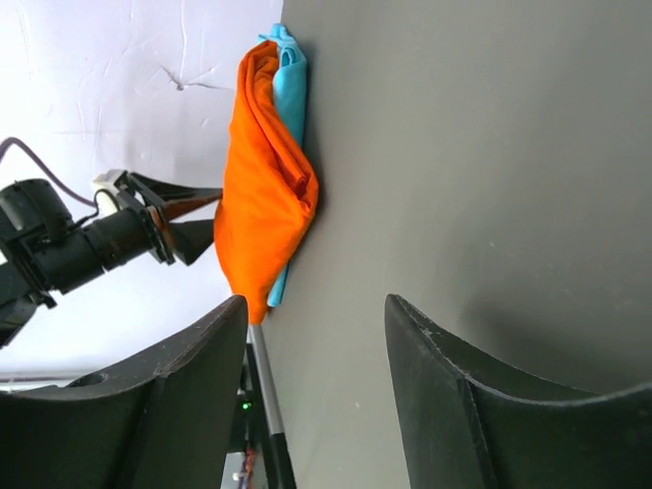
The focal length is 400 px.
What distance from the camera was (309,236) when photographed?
329 millimetres

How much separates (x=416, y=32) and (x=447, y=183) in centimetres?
8.2

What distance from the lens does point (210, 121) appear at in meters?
0.579

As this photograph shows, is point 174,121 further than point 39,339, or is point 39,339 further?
point 39,339

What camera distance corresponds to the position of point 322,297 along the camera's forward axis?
0.953ft

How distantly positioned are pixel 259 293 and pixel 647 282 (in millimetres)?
327

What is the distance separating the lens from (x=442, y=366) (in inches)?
3.29

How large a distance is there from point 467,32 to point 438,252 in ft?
0.285

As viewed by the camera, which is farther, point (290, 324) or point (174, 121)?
point (174, 121)

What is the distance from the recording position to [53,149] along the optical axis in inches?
21.44

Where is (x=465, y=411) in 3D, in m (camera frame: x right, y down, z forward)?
(0.024, 0.028, 0.069)

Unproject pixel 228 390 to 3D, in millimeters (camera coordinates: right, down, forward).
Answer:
(-29, 42, 117)

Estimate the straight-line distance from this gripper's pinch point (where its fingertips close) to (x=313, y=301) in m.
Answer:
0.162

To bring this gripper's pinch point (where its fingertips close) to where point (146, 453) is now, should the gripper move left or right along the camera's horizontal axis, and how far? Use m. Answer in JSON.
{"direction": "left", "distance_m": 0.025}

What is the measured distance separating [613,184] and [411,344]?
65 mm

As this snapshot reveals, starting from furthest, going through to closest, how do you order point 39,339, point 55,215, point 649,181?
point 39,339, point 55,215, point 649,181

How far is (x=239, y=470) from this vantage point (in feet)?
1.448

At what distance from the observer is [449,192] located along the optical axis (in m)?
0.160

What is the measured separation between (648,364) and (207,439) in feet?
0.341

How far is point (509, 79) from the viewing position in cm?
13.2

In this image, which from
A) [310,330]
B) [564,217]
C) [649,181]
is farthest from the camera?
[310,330]

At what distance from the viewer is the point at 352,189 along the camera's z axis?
0.815ft

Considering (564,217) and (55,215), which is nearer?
(564,217)

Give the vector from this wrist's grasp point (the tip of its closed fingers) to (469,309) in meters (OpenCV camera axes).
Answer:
(0.056, 0.002, -0.004)

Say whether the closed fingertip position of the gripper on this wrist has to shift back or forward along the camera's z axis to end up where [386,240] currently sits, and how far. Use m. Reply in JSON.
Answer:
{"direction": "forward", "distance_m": 0.057}

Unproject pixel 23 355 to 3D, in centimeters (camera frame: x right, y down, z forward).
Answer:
(-53.3, 18.9, 69.6)

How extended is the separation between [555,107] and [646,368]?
2.88 inches
